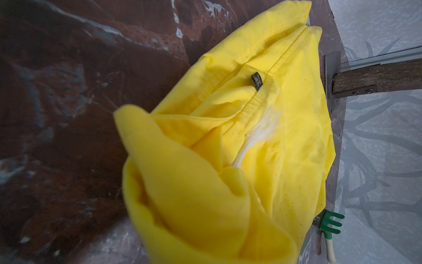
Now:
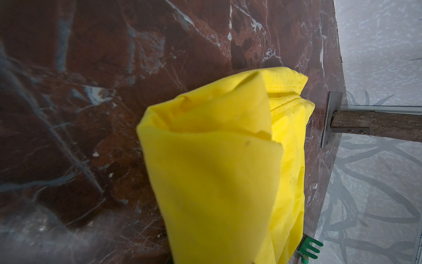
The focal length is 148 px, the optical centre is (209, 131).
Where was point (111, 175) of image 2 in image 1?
[57, 253]
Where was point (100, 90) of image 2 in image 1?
[2, 163]
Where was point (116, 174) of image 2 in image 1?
[65, 249]
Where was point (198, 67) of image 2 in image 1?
[144, 85]
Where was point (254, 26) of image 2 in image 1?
[211, 9]
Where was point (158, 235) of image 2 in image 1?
out of view
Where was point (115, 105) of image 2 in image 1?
[33, 174]
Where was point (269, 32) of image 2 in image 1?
[233, 11]
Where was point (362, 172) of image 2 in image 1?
[375, 131]
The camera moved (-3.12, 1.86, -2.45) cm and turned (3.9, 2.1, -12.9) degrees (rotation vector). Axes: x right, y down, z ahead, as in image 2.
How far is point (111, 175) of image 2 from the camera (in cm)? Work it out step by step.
In image 1: (57, 253)
Lens distortion: small, but non-square pixels can throw off triangulation
Depth by eye ~ 9.5 cm
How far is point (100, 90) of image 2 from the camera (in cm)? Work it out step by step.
In image 1: (2, 163)
Lens distortion: small
Corrected for the turn = (2, 163) rotated by (-3.9, -2.1, 12.9) degrees = (-20, 125)
Disparity in x = -20 - 100 = -120 px
Pixels from centre = -20 - 209 = -229 px
Depth = (focal length * move right - pixels from centre * move ahead) / disparity = (148 * (-3.12) - (-229) * (-2.45)) / (-120) = (-461.76 - 561.05) / (-120) = -1022.81 / (-120) = 8.5 cm
